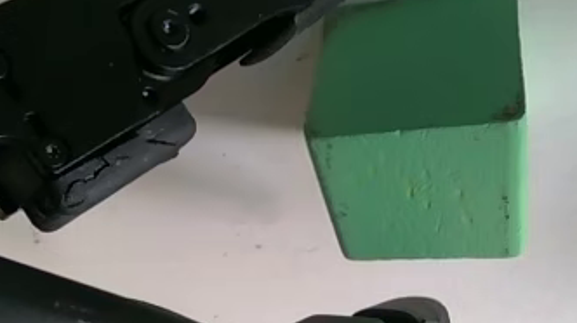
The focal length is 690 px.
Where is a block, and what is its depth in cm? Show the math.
Position in the image: (424, 134)
Edges: (304, 123), (525, 119)
Size in the image = √((525 - 304)² + (123 - 119)²) = 221 px
Physical size ≈ 4.7 cm
Distance = focal length × physical size / size in the image = 690 × 4.7 / 221 = 14.7 cm
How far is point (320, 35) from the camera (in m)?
0.188
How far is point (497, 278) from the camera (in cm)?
25.8
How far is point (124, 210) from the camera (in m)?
0.272
